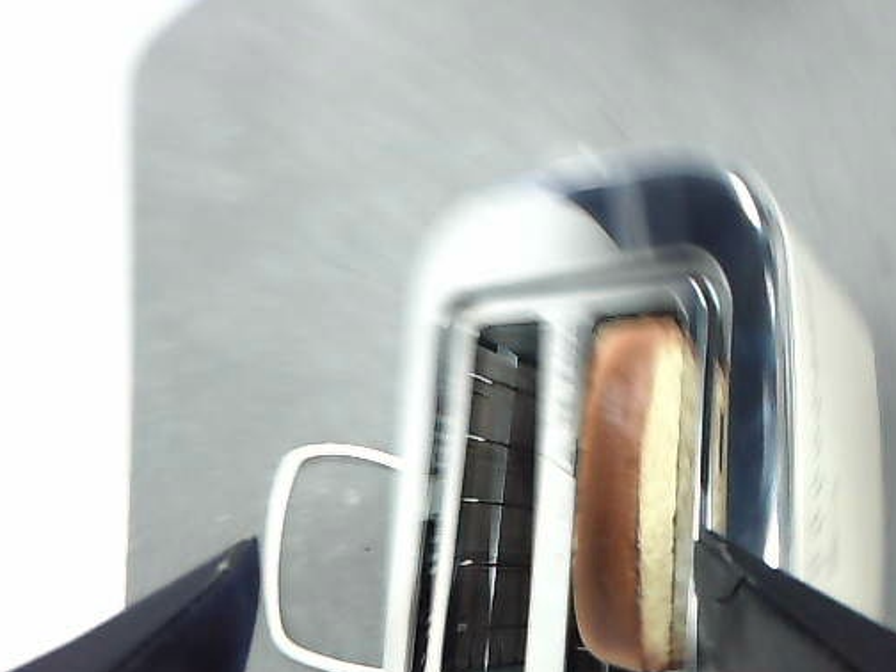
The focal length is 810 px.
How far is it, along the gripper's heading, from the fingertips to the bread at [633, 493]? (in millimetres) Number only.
97

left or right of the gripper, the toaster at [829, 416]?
right

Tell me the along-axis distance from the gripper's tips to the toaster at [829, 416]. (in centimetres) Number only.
16.6

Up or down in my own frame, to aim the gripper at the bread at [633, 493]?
down

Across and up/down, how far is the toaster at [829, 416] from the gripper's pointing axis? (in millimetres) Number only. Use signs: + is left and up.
-131, -41

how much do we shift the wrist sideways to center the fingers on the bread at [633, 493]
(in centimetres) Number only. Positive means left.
-4.6

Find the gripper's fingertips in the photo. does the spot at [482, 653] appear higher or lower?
lower

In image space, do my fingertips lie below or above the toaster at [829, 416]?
below

